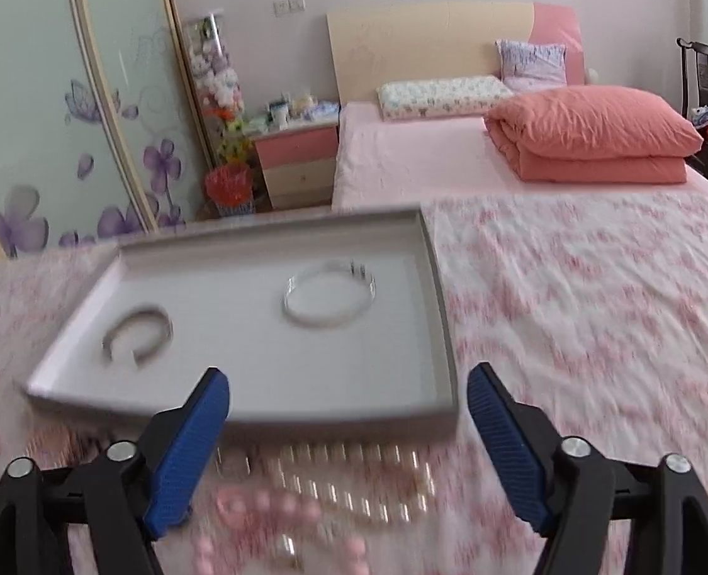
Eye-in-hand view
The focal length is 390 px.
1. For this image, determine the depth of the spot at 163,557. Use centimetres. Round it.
15 centimetres
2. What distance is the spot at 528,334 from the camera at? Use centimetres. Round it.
24 centimetres
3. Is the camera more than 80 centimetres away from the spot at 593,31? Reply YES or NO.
YES
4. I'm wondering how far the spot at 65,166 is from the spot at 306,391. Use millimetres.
1394 millimetres
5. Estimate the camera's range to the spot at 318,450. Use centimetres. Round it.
20 centimetres
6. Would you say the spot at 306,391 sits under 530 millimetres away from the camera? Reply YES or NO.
YES
